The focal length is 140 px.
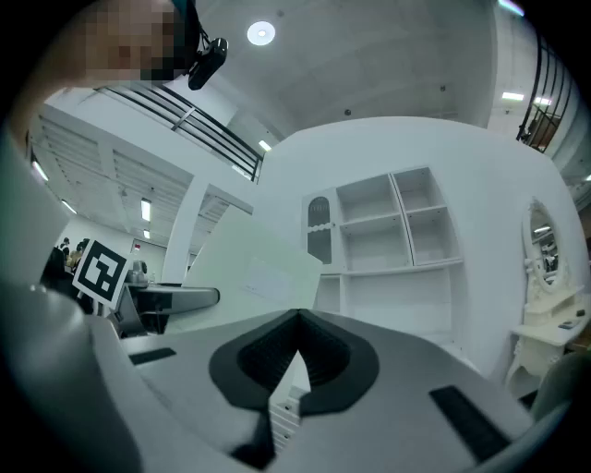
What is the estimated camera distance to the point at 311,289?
281 millimetres

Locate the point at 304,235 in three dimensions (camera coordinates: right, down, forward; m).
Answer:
(0.053, -0.013, 1.037)

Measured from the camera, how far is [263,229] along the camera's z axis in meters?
0.257

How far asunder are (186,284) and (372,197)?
124.8 centimetres

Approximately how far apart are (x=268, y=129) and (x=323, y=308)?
4.054 meters

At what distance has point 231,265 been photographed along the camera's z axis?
20.2 centimetres

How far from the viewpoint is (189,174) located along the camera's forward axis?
4.562 feet

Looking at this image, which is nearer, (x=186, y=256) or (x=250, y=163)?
(x=186, y=256)

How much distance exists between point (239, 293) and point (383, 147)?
5.500ft

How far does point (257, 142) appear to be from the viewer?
333.5 cm

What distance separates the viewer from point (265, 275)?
23.0 cm

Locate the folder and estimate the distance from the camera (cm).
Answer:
(248, 269), 21.7 cm

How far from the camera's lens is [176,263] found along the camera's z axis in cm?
121.9

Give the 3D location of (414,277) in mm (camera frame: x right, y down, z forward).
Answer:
(771, 269, 741)

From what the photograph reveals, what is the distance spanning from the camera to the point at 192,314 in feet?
0.476

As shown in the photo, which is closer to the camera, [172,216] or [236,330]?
[236,330]

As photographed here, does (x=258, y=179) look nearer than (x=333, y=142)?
No

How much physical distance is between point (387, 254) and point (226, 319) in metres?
1.028
